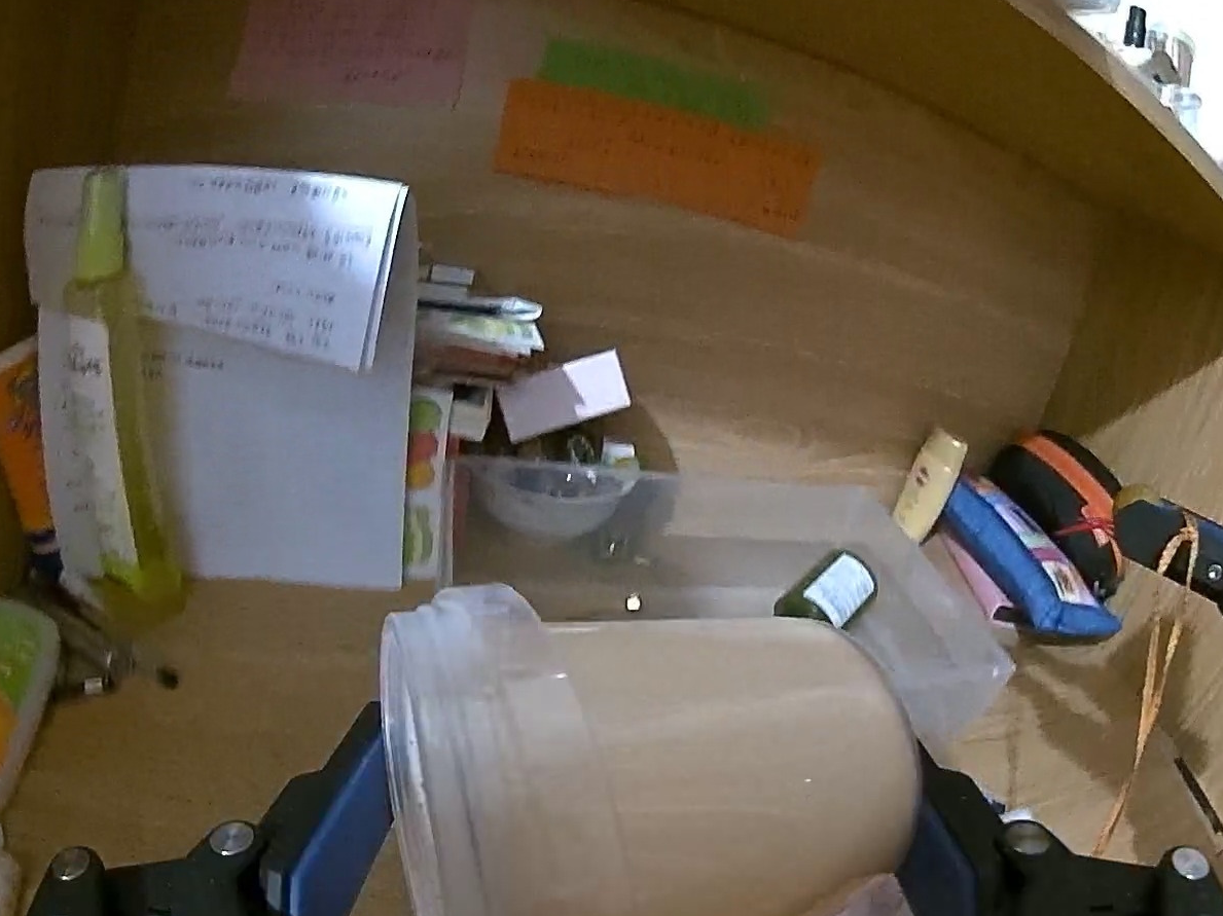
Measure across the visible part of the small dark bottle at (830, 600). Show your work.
True size: about 3.7 cm
Opposite edges: (806, 574), (852, 623)
Apparent size = sqrt((852 - 806)^2 + (623 - 574)^2) = 67 px
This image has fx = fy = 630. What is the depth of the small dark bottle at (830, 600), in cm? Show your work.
Depth = focal length * true size / apparent size = 630 * 3.7 / 67 = 34.8 cm
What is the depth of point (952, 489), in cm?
48.7
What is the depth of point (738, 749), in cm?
7.5
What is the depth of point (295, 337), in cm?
20.4
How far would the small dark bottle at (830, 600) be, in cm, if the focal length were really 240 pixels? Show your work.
Depth = focal length * true size / apparent size = 240 * 3.7 / 67 = 13.3 cm
